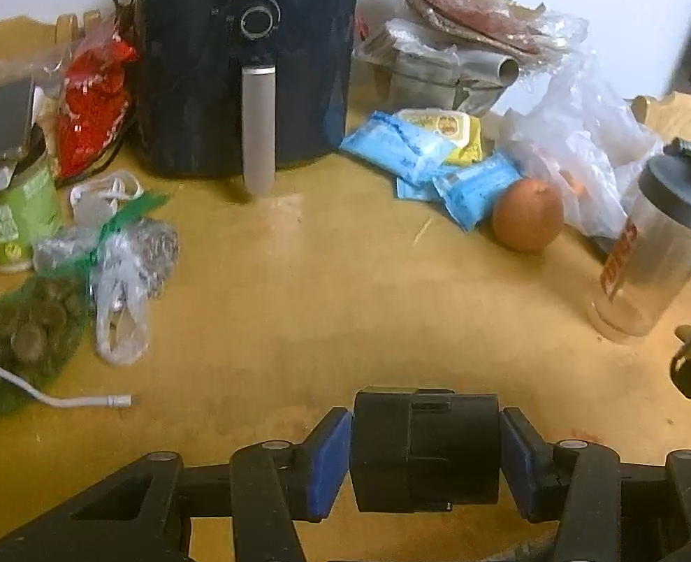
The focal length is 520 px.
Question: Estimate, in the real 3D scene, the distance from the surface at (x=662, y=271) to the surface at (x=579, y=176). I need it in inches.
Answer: around 7.4 in

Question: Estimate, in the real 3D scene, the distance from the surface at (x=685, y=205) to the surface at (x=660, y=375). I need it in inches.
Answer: around 7.1 in

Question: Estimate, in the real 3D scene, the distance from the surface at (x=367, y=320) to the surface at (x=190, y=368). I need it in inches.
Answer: around 6.1 in

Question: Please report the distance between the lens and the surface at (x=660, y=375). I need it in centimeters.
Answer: around 42.6 cm

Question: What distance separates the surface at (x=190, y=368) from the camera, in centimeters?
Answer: around 39.6 cm

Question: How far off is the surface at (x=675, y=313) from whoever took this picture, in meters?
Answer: around 0.492 m

